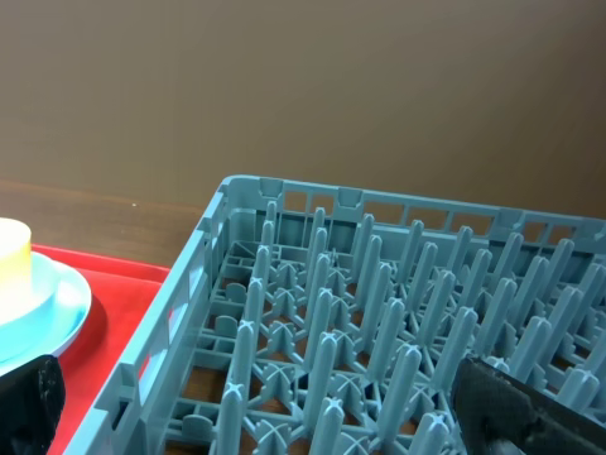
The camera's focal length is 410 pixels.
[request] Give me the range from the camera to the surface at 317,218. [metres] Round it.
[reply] 0.47 metres.
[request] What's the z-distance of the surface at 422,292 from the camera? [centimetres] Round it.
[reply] 42 centimetres.
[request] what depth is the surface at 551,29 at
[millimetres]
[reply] 506 millimetres.
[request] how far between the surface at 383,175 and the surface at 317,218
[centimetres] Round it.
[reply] 16 centimetres.
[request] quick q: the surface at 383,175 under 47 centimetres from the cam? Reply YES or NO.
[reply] NO.
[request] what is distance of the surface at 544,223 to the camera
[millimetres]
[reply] 503 millimetres.
